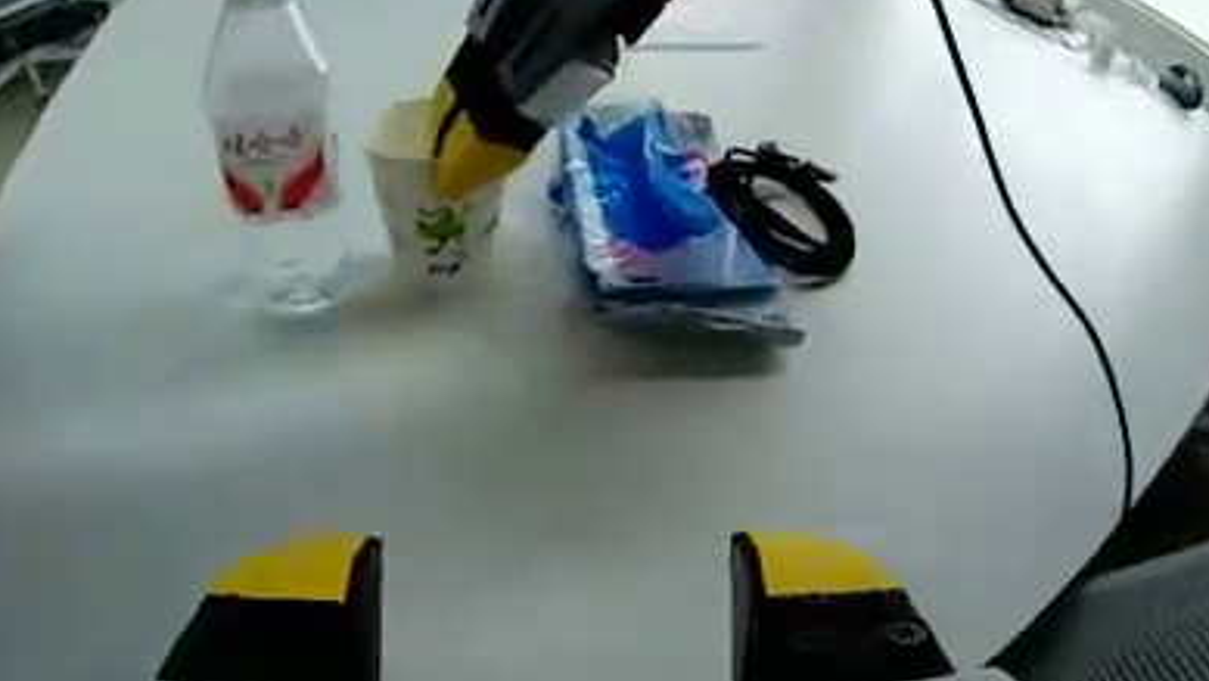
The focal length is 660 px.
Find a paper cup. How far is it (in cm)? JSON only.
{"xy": [436, 234], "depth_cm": 30.0}
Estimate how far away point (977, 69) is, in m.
0.76
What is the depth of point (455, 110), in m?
0.26
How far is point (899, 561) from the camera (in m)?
0.22
